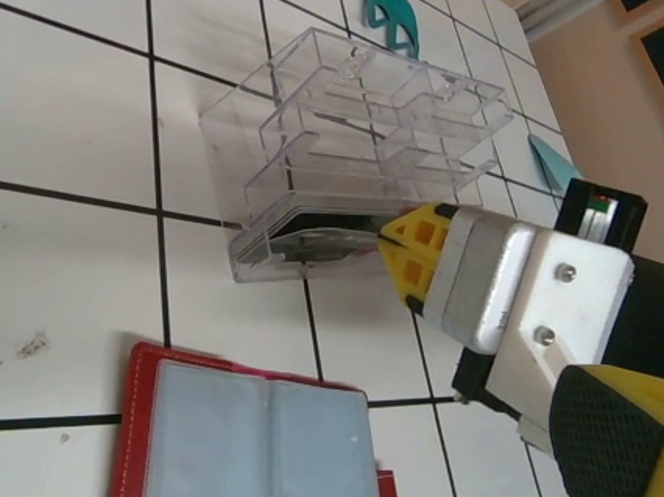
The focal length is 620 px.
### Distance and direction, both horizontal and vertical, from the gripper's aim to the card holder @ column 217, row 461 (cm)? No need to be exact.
1cm to the left and 17cm down

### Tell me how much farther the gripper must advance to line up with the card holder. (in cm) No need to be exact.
about 12cm

